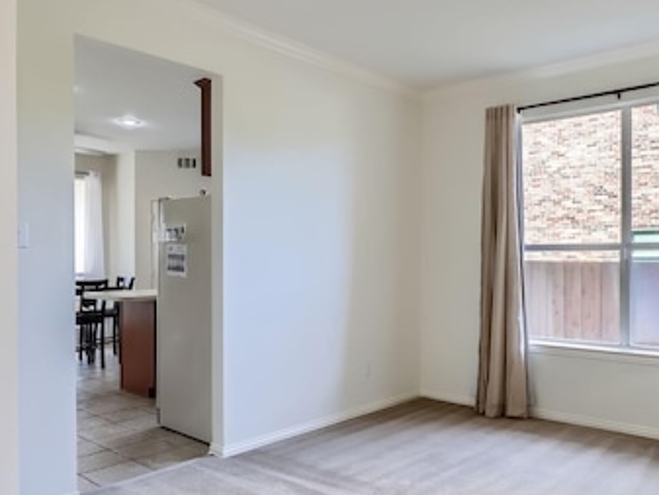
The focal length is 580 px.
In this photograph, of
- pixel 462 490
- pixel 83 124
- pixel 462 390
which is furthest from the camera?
pixel 83 124

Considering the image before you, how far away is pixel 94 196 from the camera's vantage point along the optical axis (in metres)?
9.55

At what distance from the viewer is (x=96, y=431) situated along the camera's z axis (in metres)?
4.61

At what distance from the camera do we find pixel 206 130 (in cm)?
420

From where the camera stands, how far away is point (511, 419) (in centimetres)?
445

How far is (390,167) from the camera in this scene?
16.8 feet

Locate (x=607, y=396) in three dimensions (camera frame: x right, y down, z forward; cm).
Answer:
(208, 112, 407)

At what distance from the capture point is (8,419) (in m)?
2.29

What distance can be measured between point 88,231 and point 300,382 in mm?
6246

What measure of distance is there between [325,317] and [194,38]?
2117mm

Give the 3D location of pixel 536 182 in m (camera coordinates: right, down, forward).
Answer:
(1.71, -0.53, 4.60)

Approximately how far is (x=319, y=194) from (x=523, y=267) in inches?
67.1

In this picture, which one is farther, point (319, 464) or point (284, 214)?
point (284, 214)

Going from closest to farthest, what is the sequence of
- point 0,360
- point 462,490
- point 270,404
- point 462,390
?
point 0,360, point 462,490, point 270,404, point 462,390

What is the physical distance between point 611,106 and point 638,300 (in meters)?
1.46

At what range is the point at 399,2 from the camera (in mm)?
3470

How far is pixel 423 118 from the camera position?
17.7 ft

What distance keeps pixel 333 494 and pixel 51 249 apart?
75.5 inches

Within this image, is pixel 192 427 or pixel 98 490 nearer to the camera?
pixel 98 490

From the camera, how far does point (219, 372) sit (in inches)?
155

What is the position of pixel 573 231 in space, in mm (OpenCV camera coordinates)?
(1930, -124, 4356)

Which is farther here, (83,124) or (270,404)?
(83,124)

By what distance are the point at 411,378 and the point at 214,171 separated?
103 inches
